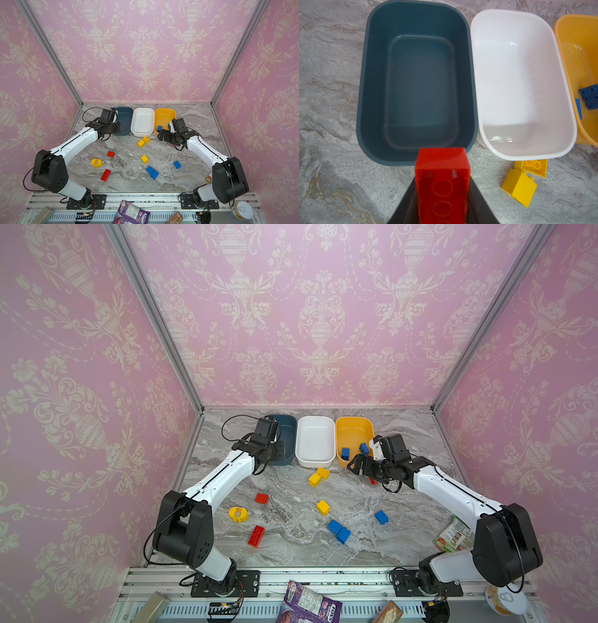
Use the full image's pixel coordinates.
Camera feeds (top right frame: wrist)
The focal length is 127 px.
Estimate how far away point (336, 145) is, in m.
0.214
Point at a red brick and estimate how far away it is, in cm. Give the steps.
Location: (441, 174)
Edges: (416, 185), (469, 185)
Apparent size = 469 - 416 = 53 px
True size ~ 3.2 cm
Depth = focal length * true size / apparent size = 127 * 3.2 / 53 = 7.7 cm
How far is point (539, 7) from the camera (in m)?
0.335
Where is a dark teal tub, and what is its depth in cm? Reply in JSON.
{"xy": [376, 77], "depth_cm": 20.9}
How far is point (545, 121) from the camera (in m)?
0.245
